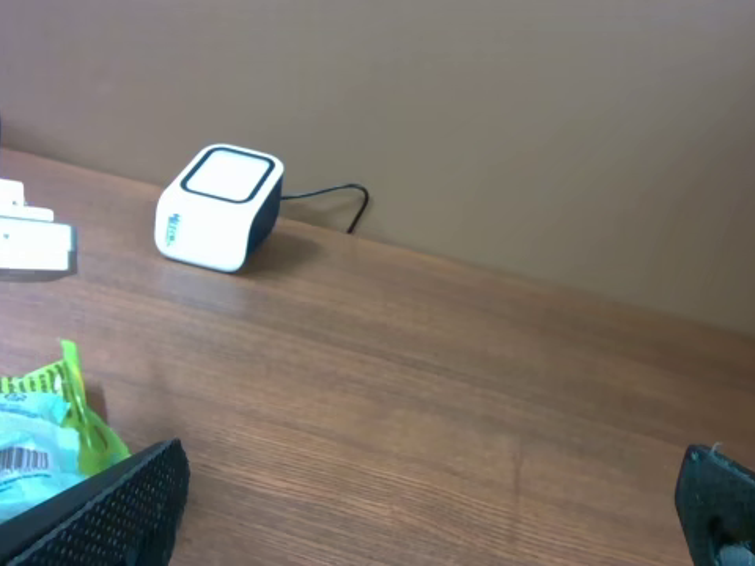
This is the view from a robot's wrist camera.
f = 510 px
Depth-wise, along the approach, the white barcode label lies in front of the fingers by 0.099 metres.
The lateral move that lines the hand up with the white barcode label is 0.188 metres left.
